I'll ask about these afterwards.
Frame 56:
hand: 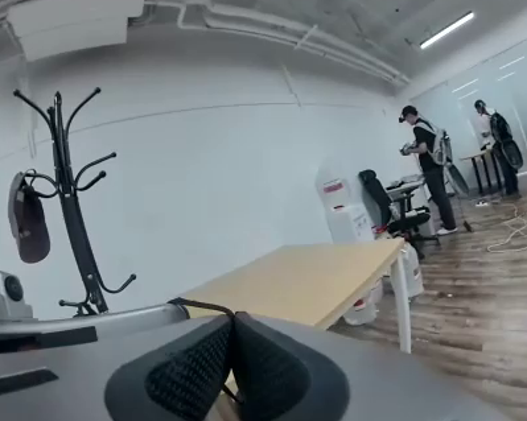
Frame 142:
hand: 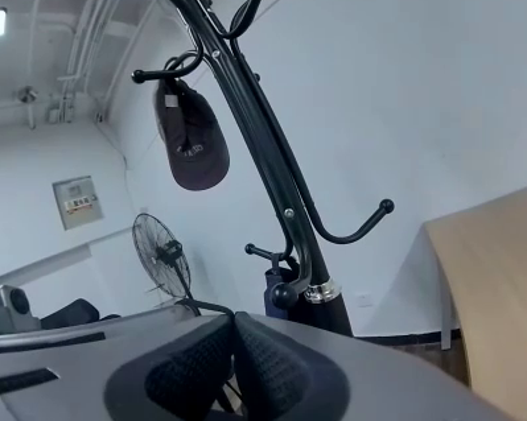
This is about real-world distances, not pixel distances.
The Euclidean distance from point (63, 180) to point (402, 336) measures 3.29 metres.
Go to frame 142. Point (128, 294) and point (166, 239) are 1.05 metres apart.
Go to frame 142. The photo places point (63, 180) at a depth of 1.57 metres.
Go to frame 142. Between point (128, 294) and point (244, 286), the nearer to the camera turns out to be point (244, 286).
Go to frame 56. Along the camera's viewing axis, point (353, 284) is 0.70 metres out.
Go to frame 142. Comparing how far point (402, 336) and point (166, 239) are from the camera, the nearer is point (402, 336).
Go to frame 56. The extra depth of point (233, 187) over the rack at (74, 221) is 1.23 metres.
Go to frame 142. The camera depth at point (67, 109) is 1.58 metres.
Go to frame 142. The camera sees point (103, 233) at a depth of 1.79 metres.
